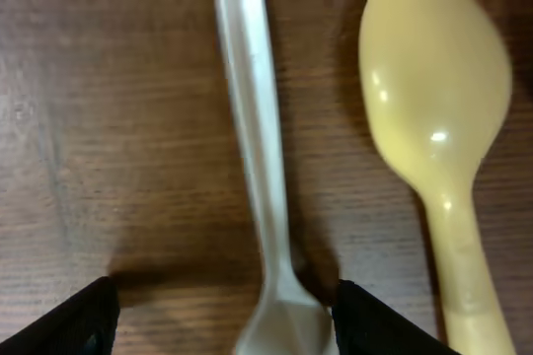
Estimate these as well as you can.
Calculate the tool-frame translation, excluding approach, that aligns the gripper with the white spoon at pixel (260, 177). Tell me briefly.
Move 0.010 m to the right and 0.035 m up.
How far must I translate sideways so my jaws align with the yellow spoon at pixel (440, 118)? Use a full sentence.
The lateral move that lines the hand up with the yellow spoon at pixel (440, 118) is 0.051 m to the right.
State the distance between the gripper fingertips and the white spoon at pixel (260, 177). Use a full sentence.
The white spoon at pixel (260, 177) lies roughly 0.037 m from the fingertips.
